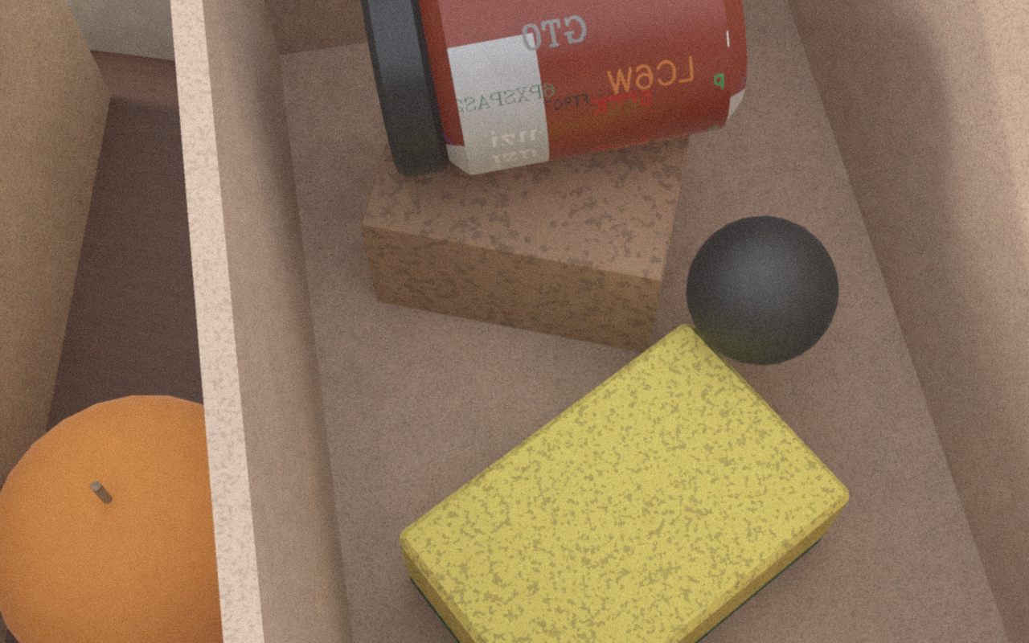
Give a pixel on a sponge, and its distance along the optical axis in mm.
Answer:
(628, 512), 356 mm

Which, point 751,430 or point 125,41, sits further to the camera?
point 125,41

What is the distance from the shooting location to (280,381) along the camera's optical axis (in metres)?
0.302

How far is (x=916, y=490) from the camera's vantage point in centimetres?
40.0

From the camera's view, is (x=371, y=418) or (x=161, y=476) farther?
(x=371, y=418)

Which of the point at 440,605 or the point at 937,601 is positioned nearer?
the point at 440,605

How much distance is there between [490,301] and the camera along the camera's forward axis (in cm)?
41.1

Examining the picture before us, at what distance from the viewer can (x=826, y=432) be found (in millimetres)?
408

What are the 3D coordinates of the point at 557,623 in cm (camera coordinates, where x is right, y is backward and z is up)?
(1.1, -34.2, -7.9)

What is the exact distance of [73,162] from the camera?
0.433m

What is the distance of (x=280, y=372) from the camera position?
1.005 feet

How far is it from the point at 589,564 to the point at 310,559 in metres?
0.082

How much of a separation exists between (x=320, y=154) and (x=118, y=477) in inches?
6.41

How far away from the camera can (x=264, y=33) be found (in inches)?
16.61

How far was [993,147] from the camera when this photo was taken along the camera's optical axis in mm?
338

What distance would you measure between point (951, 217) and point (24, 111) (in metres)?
0.273

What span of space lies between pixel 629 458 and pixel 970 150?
12.4 centimetres

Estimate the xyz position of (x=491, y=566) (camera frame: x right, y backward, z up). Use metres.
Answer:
(-0.006, -0.349, -0.065)
